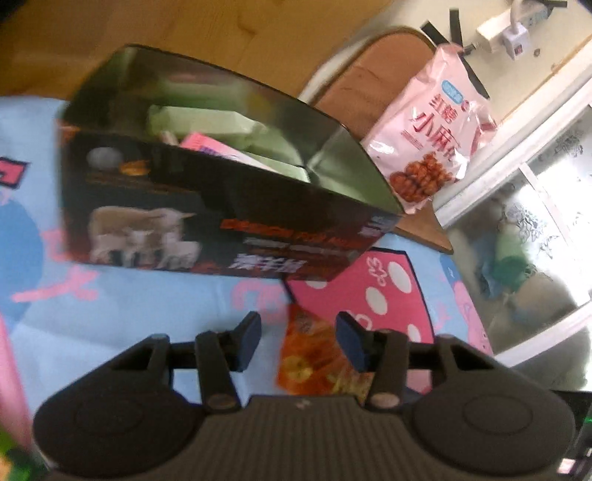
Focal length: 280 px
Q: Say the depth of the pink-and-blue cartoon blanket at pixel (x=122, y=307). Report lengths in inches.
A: 4.8 in
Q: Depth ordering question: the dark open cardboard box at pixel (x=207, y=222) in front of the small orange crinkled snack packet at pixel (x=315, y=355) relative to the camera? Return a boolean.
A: true
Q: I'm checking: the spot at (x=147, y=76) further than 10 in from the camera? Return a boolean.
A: false
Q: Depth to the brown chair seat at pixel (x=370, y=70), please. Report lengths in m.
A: 0.287 m
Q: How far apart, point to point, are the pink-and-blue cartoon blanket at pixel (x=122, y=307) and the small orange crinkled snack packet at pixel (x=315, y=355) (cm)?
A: 12.2 cm
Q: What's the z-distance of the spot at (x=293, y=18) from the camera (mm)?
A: 211 mm
